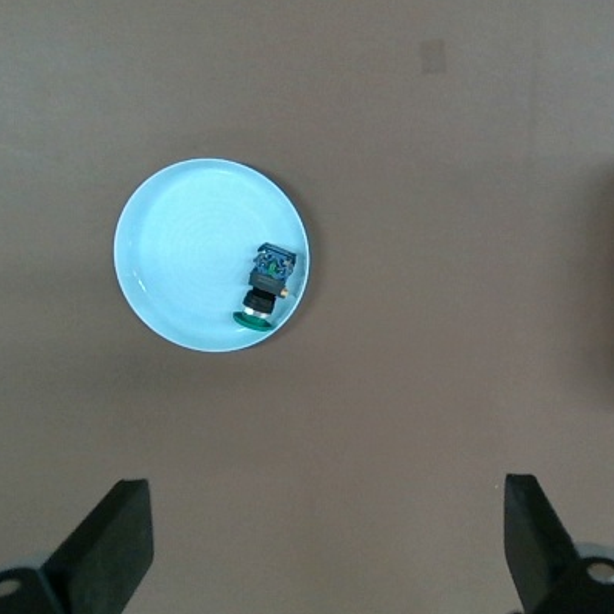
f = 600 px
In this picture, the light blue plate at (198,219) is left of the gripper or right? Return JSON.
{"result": "left"}
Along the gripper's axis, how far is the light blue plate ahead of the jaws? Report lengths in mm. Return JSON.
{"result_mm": 412}
